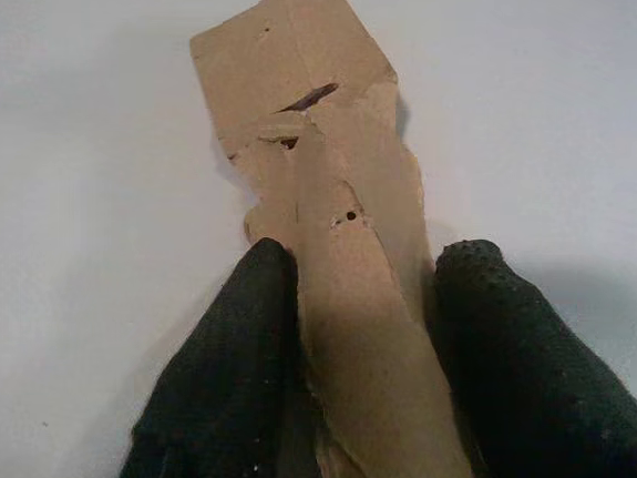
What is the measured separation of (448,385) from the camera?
2.94 inches

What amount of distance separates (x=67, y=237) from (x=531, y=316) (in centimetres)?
11.1

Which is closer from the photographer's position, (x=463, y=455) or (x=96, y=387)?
(x=463, y=455)

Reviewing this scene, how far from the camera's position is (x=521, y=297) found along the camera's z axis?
0.07 meters

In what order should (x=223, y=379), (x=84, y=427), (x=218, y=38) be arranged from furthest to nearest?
1. (x=218, y=38)
2. (x=84, y=427)
3. (x=223, y=379)

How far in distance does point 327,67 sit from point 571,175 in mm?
72

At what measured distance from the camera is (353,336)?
75 mm

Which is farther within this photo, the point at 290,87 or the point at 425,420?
the point at 290,87

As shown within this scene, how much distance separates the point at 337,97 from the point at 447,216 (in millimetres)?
42

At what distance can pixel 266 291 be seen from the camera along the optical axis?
3.13 inches

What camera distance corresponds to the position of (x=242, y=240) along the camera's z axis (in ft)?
0.38

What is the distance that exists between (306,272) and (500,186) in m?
0.07

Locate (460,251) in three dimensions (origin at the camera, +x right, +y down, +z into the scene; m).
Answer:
(0.027, 0.002, 0.086)

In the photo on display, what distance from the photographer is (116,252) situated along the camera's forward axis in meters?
0.12

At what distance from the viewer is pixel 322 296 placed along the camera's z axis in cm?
8.1

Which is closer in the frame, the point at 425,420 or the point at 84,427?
the point at 425,420

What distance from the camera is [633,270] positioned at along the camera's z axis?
0.11 m

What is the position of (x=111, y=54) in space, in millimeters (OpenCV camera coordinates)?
(-68, -61, 150)

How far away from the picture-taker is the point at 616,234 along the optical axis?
0.362 feet

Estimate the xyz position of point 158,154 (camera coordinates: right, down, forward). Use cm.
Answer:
(-4.6, -2.4, 13.1)

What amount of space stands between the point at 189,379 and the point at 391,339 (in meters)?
0.03

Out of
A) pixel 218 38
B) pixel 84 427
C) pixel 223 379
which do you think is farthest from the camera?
pixel 218 38

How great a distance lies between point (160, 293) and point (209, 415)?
59 mm
